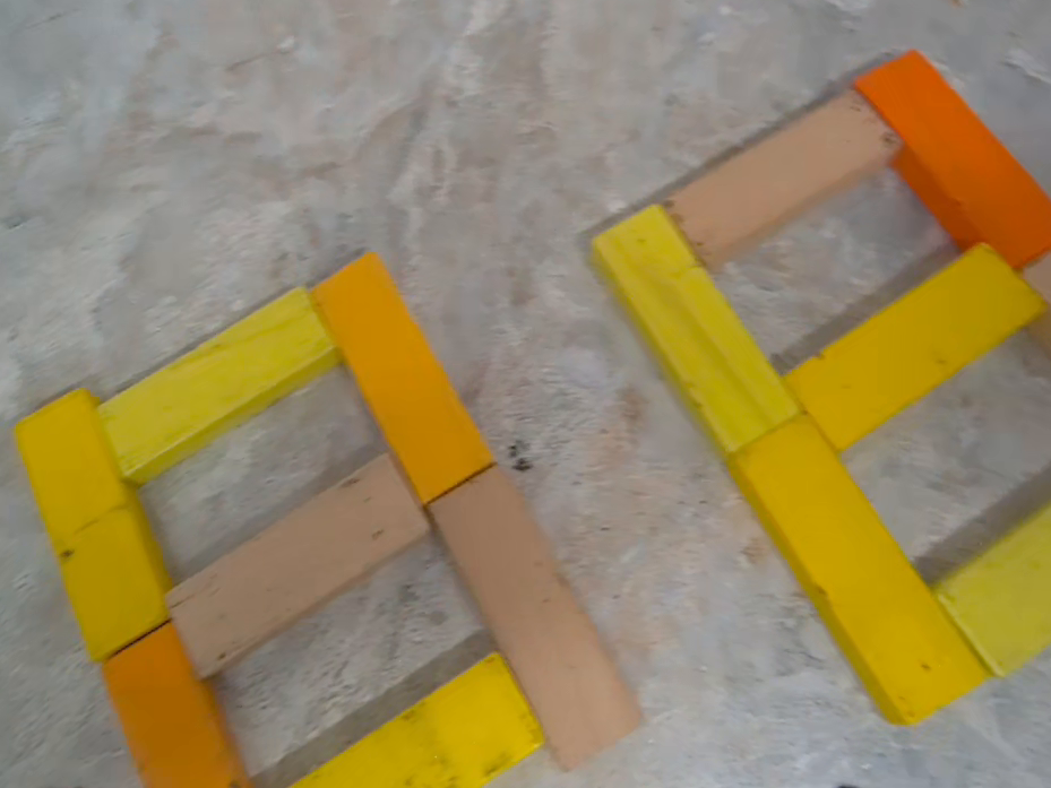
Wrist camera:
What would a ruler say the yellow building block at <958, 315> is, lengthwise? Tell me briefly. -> Somewhere around 8.9 cm.
